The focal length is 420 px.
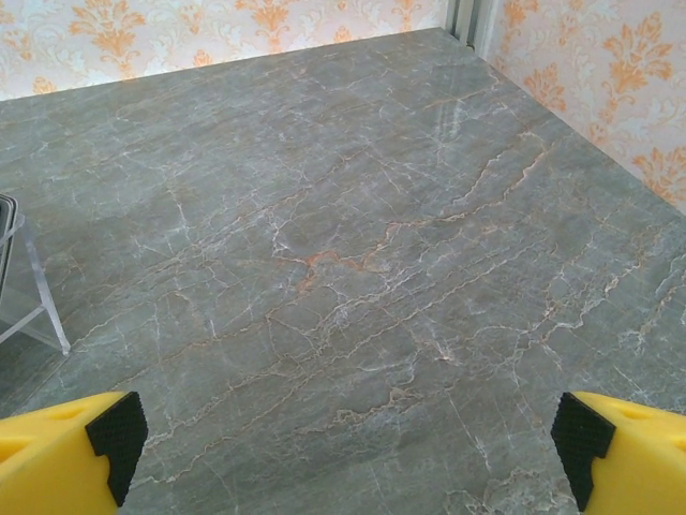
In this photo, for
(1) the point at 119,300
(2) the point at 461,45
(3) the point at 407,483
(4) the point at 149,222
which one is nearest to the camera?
(3) the point at 407,483

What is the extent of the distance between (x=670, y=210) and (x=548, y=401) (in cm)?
15.3

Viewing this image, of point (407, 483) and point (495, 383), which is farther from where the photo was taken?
point (495, 383)

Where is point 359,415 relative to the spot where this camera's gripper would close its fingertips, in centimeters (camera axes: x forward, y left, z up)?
(7.3, -0.5, -2.9)

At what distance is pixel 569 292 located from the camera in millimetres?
204

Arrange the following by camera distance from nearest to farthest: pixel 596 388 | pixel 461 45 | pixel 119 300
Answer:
pixel 596 388 < pixel 119 300 < pixel 461 45

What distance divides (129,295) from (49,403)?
0.187 ft

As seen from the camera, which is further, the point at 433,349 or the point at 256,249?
the point at 256,249

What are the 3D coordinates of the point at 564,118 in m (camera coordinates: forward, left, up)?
(0.377, -0.197, 0.123)

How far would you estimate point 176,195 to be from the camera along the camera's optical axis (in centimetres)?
25.9

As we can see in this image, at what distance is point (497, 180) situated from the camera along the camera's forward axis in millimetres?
262

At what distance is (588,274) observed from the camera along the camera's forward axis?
211 millimetres

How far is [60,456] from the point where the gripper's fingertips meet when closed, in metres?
0.054

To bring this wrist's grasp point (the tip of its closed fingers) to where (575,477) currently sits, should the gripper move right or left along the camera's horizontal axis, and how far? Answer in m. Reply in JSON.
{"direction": "right", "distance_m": 0.047}

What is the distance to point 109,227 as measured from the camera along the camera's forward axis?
24.1 centimetres

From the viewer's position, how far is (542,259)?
21.8cm

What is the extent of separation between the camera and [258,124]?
1.023 ft

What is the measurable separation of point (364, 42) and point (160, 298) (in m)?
0.322

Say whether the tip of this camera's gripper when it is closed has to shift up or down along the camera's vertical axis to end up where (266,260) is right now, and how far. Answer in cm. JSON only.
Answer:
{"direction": "up", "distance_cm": 3.2}

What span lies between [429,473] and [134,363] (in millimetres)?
132

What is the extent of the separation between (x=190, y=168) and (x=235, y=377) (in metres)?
0.158

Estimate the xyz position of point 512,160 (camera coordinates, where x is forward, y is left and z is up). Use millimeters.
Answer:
(276, -110, 62)

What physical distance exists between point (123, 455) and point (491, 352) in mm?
147

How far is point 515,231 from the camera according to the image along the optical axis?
233 mm

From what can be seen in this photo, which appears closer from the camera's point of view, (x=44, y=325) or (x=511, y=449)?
(x=511, y=449)

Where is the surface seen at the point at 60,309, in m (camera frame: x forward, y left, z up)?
(0.204, 0.141, -0.027)

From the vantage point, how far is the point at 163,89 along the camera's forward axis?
35.3 centimetres
